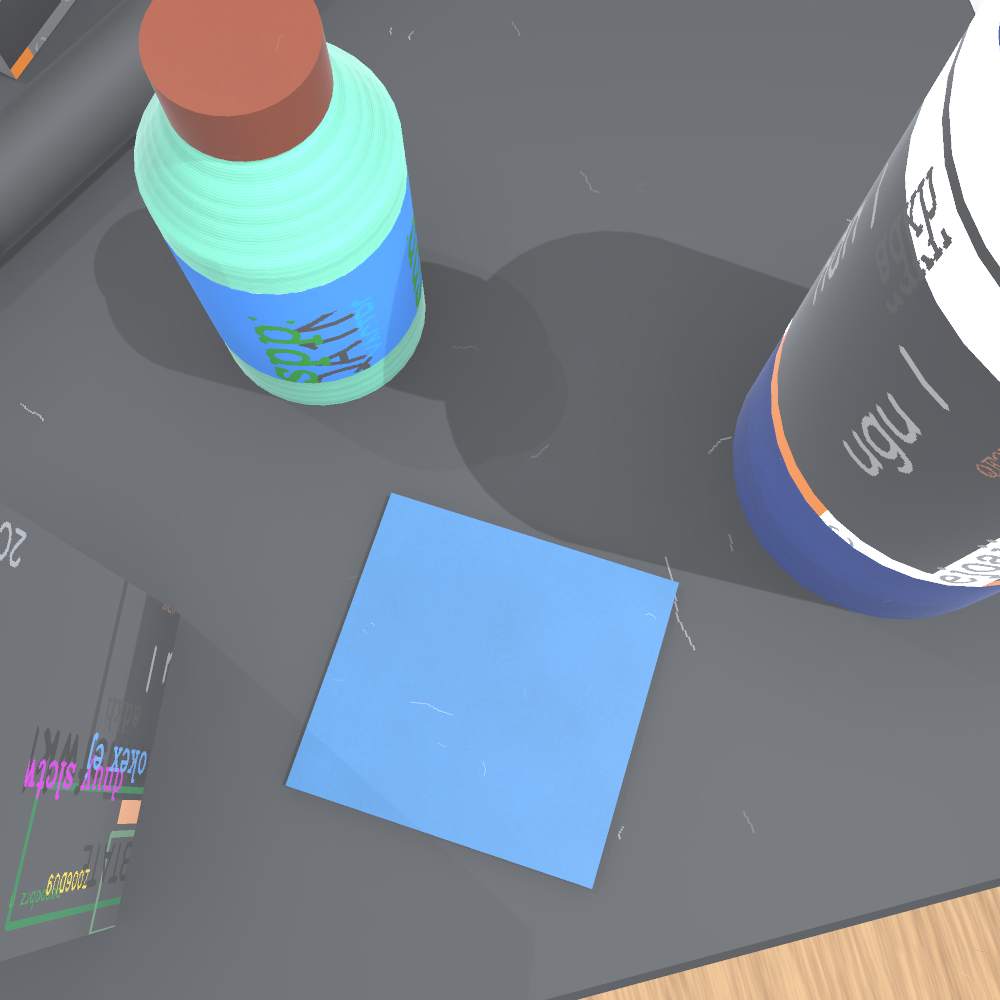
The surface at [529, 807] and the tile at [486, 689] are 2.8 centimetres apart.
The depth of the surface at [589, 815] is 24.7 centimetres.
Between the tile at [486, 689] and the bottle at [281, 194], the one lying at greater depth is the tile.
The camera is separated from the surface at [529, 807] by 24.7 centimetres.
